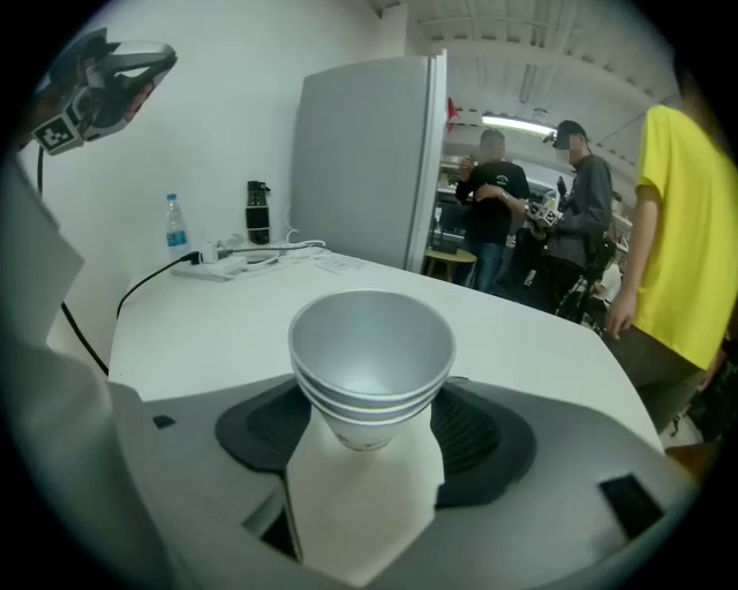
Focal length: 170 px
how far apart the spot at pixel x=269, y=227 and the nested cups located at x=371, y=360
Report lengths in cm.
approx. 73.4 centimeters
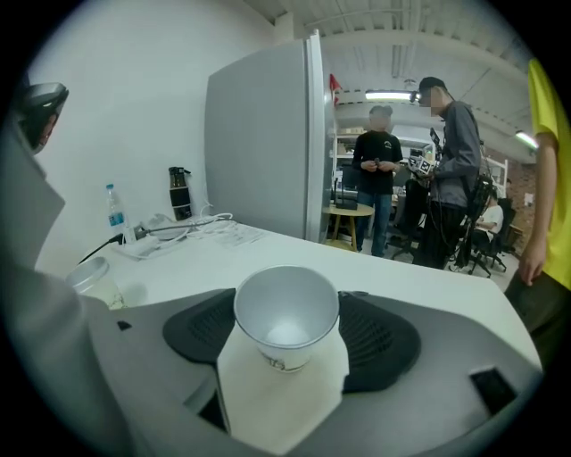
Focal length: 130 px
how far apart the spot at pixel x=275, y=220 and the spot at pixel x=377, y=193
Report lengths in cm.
approx. 114.9 centimeters
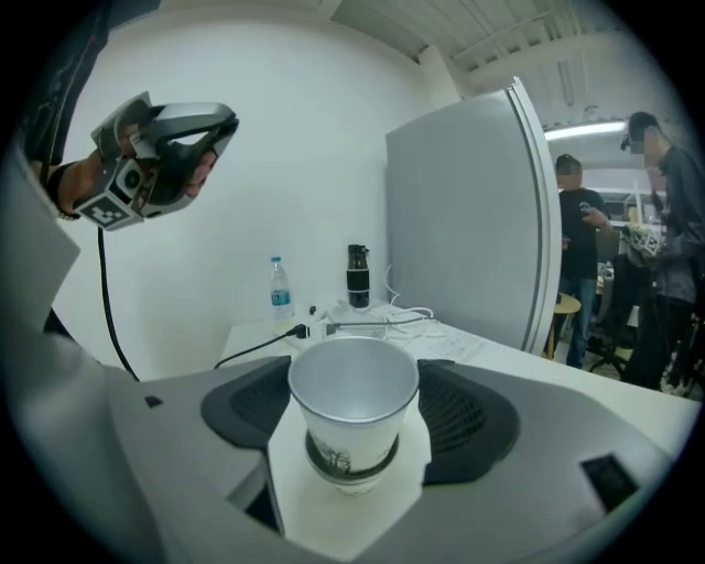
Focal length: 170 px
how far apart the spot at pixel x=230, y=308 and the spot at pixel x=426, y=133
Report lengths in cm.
approx. 92.2 centimeters
